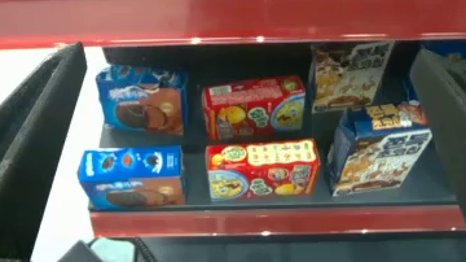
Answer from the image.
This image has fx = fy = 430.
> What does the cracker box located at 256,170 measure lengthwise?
Approx. 13.8 centimetres.
